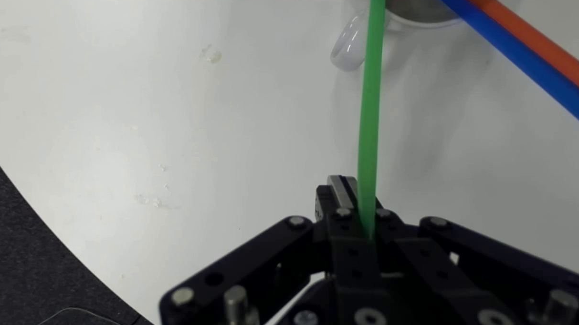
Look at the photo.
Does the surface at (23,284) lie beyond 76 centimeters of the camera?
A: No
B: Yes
B

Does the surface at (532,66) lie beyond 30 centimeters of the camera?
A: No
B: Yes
A

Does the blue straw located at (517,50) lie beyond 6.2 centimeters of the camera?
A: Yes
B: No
A

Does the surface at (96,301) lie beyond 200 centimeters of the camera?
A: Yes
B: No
B

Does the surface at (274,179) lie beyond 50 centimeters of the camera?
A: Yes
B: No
B

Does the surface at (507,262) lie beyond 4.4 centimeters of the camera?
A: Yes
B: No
A

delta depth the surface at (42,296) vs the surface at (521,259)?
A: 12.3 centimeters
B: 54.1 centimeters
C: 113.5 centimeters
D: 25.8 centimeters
C

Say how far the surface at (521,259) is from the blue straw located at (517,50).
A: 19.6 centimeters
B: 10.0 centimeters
B

